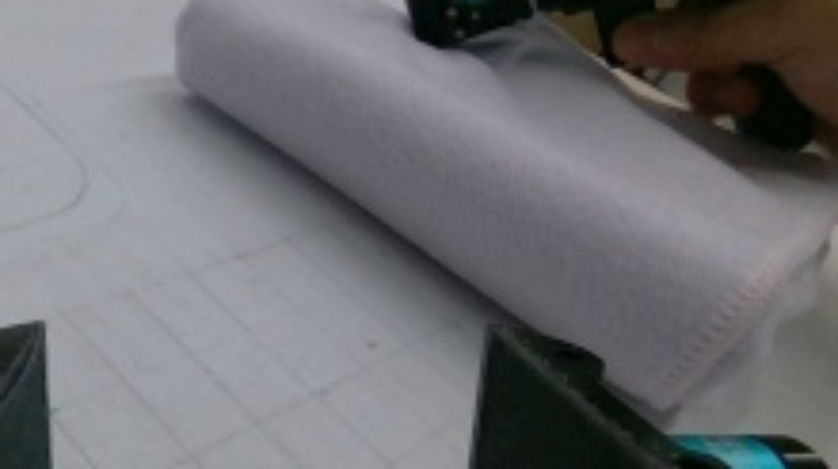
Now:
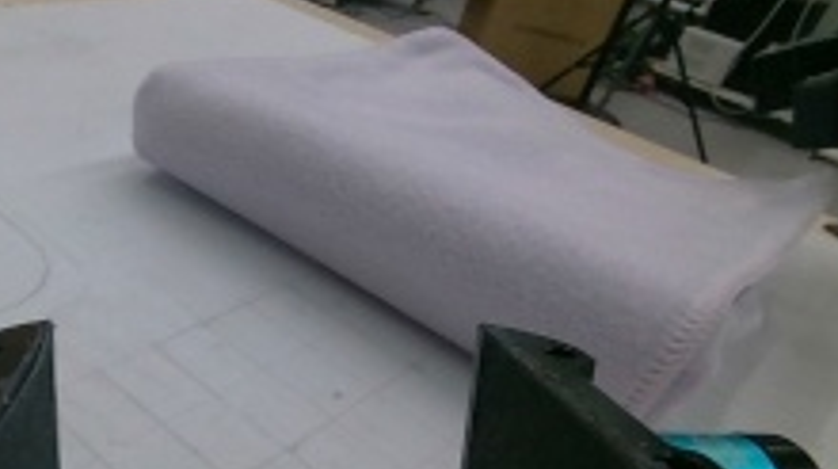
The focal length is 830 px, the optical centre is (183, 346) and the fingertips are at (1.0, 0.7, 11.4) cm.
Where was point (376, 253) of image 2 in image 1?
[422, 202]
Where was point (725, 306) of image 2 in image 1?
[779, 284]
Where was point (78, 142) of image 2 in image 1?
[125, 56]
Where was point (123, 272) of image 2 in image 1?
[162, 195]
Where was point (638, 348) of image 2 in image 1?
[683, 325]
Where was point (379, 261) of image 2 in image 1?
[424, 210]
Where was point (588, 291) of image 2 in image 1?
[634, 261]
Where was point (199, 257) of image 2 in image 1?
[240, 188]
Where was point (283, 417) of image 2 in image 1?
[314, 361]
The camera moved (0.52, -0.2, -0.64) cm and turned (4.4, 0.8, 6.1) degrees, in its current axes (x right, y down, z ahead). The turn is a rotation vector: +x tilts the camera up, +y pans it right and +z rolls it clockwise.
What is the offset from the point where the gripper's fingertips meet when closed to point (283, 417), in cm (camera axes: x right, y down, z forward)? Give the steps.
In image 1: (314, 361)
Lens distortion: small
Without the rotation = (314, 361) rotated by (-4.4, -0.8, -6.1) degrees = (307, 411)
Shift in x = 307 - 283 = 24 px
Pixels from centre = 307 - 183 = 124 px
Depth = (focal length * move right - pixels from centre * move ahead) / shift = (830 * 0.52 - 124 * (-0.64)) / 24 = (431.6 - (-79.36)) / 24 = 510.96 / 24 = 21.3 cm
Right of the camera = (x - centre x) * depth / focal length = (283 - 183) * 21.3 / 830 = 2.6 cm
Down from the camera = (y - centre y) * depth / focal length = (417 - 346) * 21.3 / 830 = 1.8 cm
From the fingertips = (right, down, depth) - fingertips = (2.6, 1.8, 21.3) - (1.0, 0.7, 11.4) = (1.6, 1.1, 9.9) cm
Between the fingers? no
